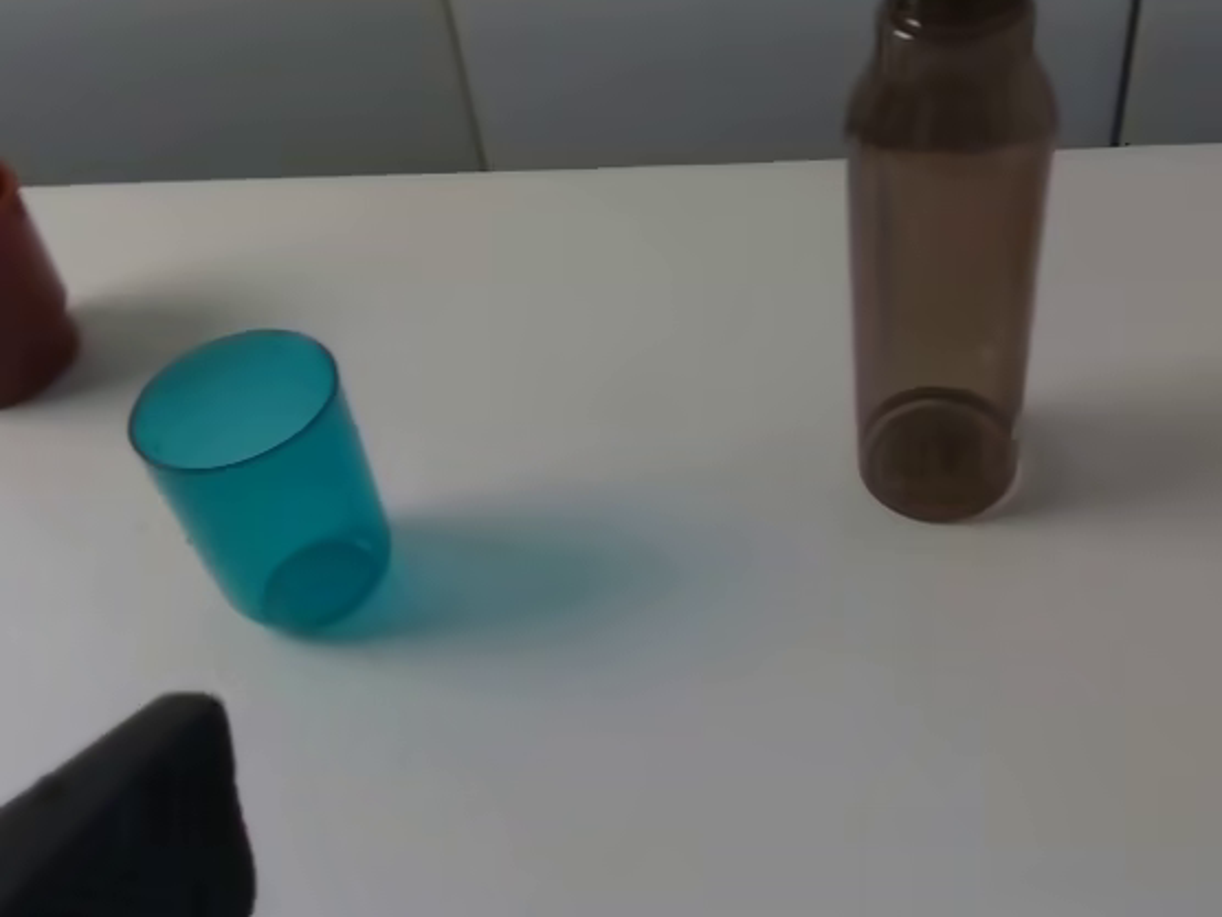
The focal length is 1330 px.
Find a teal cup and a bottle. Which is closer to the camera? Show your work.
Teal cup: at (242, 432), depth ~ 49.5 cm
Bottle: at (950, 124), depth ~ 39.7 cm
Compare the depths: 39.7 < 49.5
Answer: bottle
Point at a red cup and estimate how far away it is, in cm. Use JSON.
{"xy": [36, 328], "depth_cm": 60.3}
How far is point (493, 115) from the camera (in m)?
0.871
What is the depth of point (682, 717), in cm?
46.5
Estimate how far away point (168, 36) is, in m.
0.847
